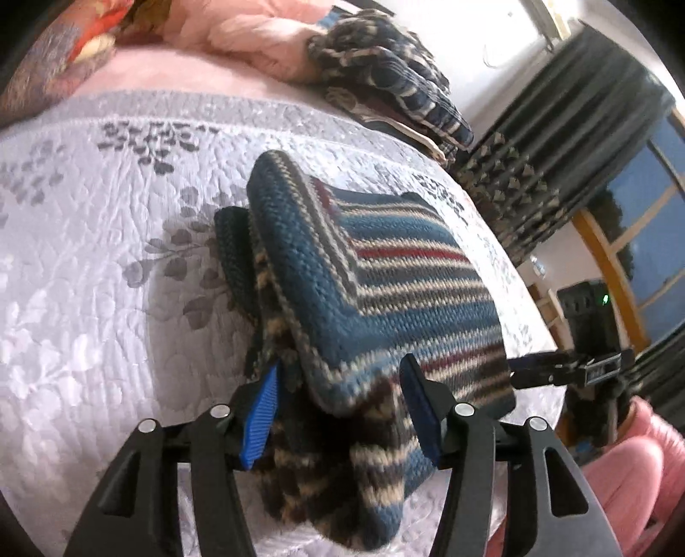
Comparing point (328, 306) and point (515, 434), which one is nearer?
point (515, 434)

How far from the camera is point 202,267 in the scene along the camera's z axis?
18.9cm

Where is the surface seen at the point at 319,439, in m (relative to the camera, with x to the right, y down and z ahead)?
(-0.011, 0.073, 0.116)

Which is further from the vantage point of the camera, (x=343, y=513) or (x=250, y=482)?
(x=250, y=482)

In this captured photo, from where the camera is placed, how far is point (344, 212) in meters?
0.23

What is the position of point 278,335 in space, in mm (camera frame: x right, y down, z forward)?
(-31, 21, 123)

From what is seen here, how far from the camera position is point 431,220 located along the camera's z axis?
0.26 meters

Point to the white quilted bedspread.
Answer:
[86, 256]

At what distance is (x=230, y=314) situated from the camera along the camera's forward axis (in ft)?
0.60

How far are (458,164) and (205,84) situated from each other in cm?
254.4

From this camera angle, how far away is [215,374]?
155 mm

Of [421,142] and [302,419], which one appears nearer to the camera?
[302,419]

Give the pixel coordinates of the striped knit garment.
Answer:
(377, 282)

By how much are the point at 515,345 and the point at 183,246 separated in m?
0.49

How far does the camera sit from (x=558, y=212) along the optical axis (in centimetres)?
151.8

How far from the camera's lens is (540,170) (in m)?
1.60

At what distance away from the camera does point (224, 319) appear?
0.589 feet

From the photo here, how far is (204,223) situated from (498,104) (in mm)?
2886

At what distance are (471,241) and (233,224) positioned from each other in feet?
1.58
